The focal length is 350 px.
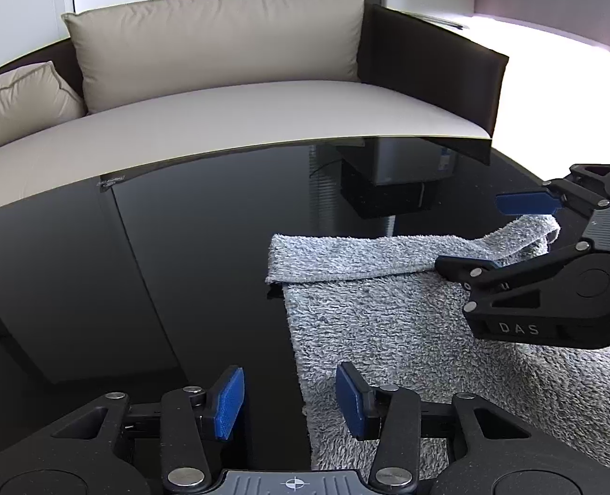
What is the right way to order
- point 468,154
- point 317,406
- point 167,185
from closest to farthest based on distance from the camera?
point 317,406
point 167,185
point 468,154

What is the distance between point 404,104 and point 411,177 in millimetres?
586

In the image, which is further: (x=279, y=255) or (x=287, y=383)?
(x=279, y=255)

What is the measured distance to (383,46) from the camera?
1092mm

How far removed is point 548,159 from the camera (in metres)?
1.150

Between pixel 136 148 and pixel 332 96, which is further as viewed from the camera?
pixel 332 96

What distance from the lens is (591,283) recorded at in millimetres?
115

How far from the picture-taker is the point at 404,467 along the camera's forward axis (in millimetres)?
61

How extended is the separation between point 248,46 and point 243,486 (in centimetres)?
112.1

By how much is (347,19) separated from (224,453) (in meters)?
1.225

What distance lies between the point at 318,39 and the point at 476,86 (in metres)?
0.522

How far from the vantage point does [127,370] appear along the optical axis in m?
0.172

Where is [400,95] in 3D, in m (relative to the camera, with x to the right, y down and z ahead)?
(0.277, -0.451, 0.942)

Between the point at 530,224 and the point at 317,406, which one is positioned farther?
the point at 530,224

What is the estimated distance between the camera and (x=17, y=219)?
1.064 feet

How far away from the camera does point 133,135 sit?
635 millimetres

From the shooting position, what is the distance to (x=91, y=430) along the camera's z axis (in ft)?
0.240

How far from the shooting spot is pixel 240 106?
75.0cm

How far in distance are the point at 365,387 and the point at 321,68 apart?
1141mm

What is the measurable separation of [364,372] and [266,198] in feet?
0.640

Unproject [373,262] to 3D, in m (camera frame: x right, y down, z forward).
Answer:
(0.045, 0.009, 0.228)

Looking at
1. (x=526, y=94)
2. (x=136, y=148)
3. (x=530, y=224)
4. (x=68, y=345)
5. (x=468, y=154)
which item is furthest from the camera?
(x=526, y=94)

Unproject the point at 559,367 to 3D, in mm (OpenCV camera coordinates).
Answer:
(148, 63, 156)
